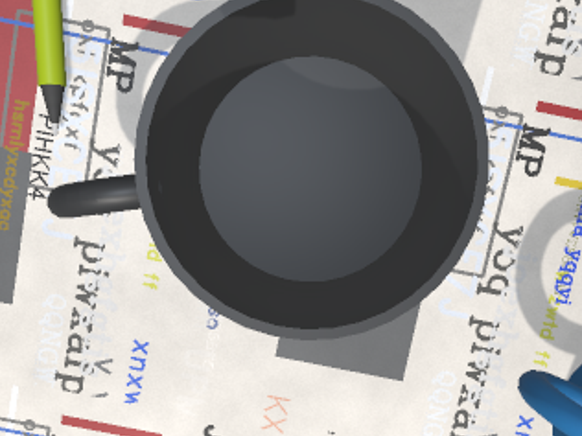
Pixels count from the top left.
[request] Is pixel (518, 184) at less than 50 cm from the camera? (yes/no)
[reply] yes
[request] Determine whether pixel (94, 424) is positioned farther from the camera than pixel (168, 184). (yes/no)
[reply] yes
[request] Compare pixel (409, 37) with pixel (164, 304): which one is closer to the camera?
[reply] pixel (409, 37)
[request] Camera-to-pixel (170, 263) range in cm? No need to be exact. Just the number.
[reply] 18
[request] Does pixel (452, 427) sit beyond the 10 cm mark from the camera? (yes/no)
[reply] yes
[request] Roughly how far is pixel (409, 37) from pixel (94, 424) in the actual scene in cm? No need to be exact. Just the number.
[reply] 20
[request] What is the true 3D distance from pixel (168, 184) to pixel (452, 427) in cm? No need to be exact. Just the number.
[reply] 16
